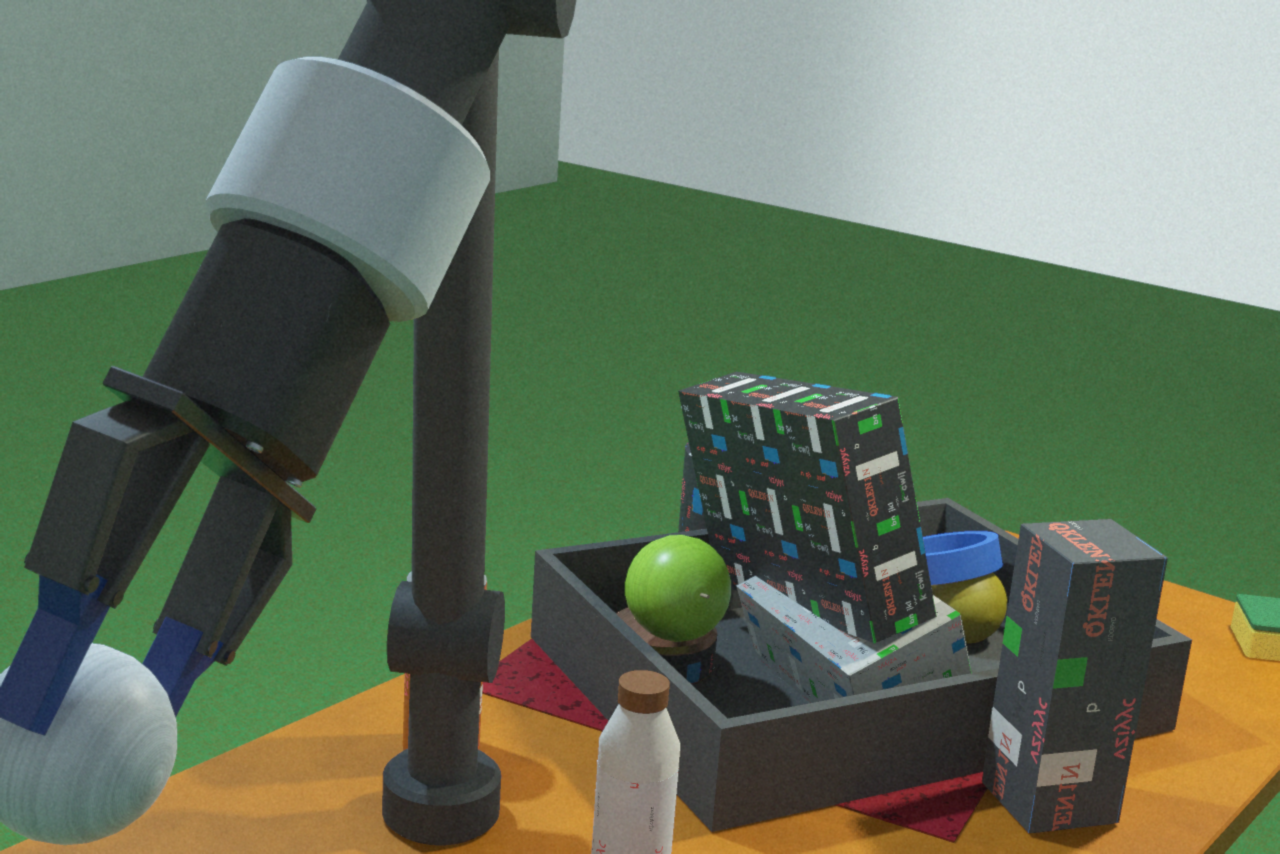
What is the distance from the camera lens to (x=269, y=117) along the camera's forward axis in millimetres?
493

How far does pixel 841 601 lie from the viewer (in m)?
1.18

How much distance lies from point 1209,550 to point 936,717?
8.069ft

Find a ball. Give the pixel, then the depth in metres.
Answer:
[90,755], 0.448 metres

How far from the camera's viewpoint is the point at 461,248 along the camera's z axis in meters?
0.91

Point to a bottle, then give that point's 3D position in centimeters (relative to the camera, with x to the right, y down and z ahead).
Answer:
(637, 770), at (-0.1, 20.1, 97.0)

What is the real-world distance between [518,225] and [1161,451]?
272.0cm

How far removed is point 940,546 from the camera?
1.40 meters

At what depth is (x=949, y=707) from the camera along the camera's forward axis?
3.714 ft

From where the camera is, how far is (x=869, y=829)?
1.09 meters

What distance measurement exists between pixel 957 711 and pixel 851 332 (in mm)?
3769

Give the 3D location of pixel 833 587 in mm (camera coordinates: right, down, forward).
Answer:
(139, 115, 1185)

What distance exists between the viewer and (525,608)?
2902mm

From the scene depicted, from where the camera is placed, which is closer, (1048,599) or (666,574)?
(1048,599)

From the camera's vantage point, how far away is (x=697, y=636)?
121.0 centimetres

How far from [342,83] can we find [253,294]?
0.225 ft

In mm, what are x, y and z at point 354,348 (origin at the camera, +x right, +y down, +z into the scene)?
(-87, -24, 502)

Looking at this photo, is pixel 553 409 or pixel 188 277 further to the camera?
pixel 188 277

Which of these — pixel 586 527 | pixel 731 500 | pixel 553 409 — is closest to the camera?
pixel 731 500
